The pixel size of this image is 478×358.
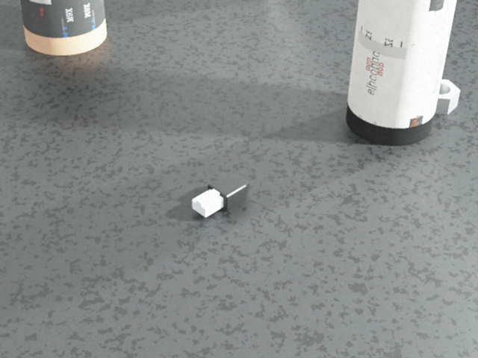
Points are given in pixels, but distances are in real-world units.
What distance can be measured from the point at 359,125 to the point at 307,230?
0.353 ft

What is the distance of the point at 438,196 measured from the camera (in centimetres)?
52.6

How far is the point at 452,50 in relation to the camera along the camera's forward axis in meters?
0.674

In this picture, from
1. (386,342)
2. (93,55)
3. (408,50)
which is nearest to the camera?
(386,342)

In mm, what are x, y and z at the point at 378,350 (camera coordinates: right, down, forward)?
(71, 87, 427)

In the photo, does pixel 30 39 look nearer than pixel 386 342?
No

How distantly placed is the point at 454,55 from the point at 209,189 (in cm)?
26.6

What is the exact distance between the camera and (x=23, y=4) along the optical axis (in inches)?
25.36

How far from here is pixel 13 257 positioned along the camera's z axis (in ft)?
1.561

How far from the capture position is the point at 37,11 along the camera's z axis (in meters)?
0.638

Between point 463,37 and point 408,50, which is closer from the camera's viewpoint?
point 408,50

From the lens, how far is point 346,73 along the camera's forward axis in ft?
2.109

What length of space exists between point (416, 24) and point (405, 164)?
0.307 feet

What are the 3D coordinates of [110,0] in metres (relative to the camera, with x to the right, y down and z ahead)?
(-0.113, -0.157, 0.735)

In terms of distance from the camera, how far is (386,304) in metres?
0.452

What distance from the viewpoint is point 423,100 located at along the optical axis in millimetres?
550

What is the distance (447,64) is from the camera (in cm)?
65.6

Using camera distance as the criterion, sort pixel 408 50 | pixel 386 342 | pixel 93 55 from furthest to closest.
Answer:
pixel 93 55 > pixel 408 50 > pixel 386 342

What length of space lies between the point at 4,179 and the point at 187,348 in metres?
0.184

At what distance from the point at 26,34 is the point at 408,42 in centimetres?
31.1

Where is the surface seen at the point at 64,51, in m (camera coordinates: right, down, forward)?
(-0.136, -0.100, 0.656)

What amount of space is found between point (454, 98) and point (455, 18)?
0.149 metres
